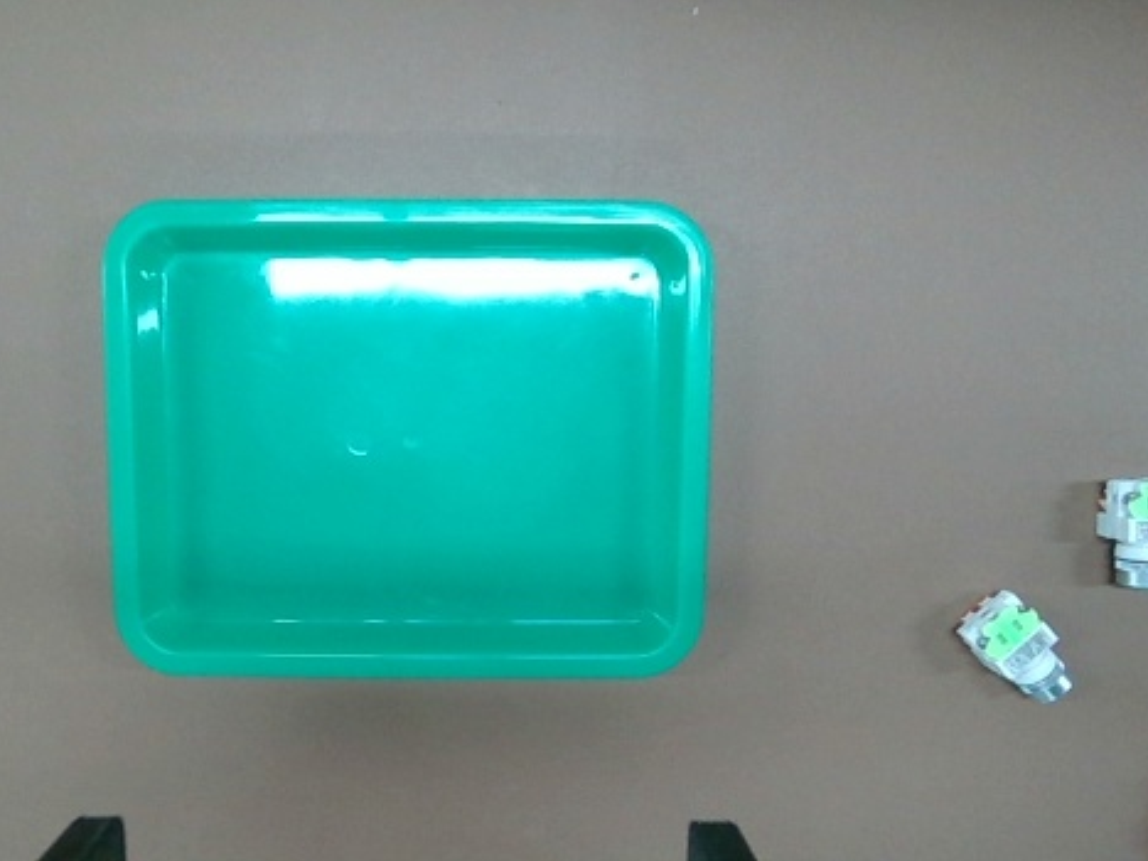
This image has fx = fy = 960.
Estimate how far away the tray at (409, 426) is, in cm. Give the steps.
Real span ≈ 33.1 cm
Edge pixels: (109, 439), (709, 439)
Span in pixels = 709 − 109 = 600 px
Depth = focal length × real span / span in pixels = 960 × 33.1 / 600 = 53.0 cm
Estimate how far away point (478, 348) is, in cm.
54.8
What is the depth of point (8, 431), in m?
0.554
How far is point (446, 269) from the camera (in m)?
0.543
